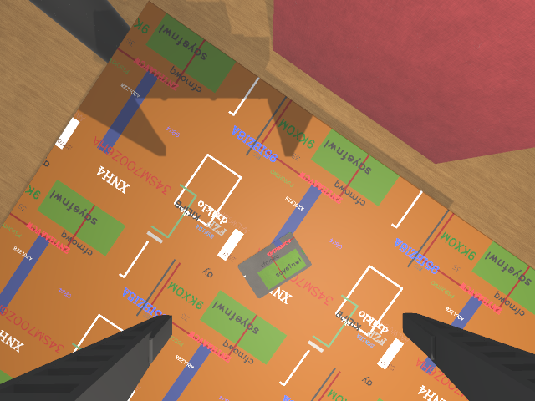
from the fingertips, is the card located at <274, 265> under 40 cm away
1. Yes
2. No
1. Yes
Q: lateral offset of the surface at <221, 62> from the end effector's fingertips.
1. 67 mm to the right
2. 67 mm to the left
2. 67 mm to the left
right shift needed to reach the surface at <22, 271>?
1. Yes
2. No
2. No
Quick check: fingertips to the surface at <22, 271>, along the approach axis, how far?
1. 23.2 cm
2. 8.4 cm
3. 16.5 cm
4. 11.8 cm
1. 23.2 cm
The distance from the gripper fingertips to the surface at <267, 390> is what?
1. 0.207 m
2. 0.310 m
2. 0.310 m
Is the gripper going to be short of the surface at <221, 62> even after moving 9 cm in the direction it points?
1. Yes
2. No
1. Yes
